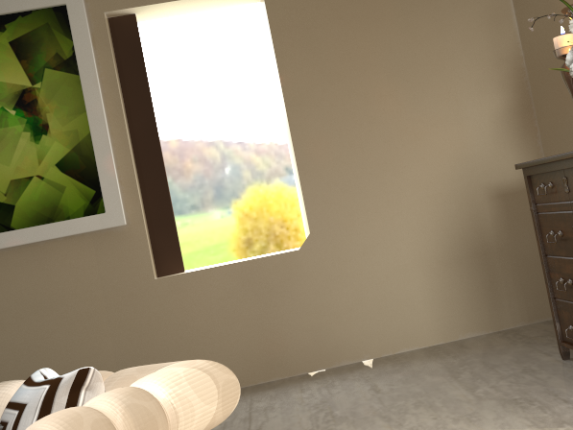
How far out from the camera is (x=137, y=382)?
1.47 m

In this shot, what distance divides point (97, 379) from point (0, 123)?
2.96 metres

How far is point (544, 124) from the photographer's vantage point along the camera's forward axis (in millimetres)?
4243

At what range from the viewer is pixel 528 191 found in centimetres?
337

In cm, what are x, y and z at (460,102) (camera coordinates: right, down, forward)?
(89, -58, 432)

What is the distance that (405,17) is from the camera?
14.1 feet

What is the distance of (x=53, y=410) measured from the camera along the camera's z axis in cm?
145

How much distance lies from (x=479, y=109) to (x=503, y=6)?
561 mm

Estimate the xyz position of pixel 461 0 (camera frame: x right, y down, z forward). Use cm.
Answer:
(90, -111, 432)

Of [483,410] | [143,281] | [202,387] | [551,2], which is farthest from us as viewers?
[143,281]

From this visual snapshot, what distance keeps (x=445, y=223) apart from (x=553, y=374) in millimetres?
1271

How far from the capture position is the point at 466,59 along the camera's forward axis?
4320mm

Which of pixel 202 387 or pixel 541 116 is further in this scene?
pixel 541 116

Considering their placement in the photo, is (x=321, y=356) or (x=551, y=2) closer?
(x=551, y=2)

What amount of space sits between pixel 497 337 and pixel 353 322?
714mm

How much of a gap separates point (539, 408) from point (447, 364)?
1.00 meters

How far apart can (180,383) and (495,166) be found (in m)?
3.16

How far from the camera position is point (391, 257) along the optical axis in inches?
168

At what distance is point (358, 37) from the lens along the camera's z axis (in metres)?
4.29

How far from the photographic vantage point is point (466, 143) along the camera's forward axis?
4.31m

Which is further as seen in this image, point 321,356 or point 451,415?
point 321,356

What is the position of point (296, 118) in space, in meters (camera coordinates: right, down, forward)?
(0.05, -0.49, 4.27)

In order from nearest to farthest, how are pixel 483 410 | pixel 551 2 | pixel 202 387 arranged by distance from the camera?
1. pixel 202 387
2. pixel 483 410
3. pixel 551 2
